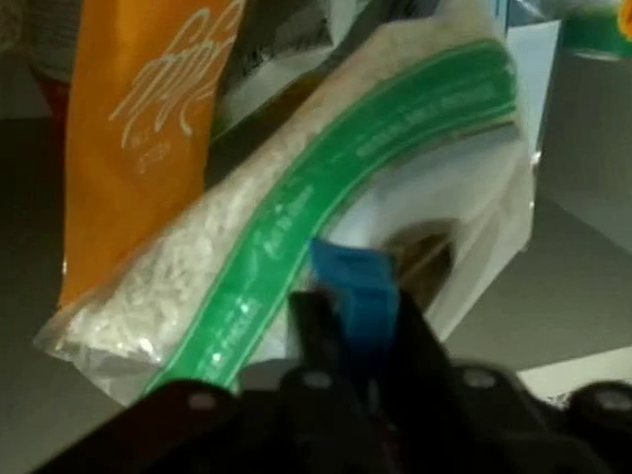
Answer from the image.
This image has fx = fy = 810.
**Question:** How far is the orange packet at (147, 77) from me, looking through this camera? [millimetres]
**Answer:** I'd say 257 millimetres.

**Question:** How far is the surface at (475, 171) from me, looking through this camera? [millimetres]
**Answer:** I'd say 190 millimetres.

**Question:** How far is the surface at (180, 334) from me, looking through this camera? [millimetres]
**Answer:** I'd say 192 millimetres.

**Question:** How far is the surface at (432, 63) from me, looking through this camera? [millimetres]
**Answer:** I'd say 188 millimetres.

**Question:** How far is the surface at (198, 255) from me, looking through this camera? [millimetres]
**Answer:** I'd say 192 millimetres.

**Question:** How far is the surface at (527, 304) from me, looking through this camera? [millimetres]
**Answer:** I'd say 434 millimetres.

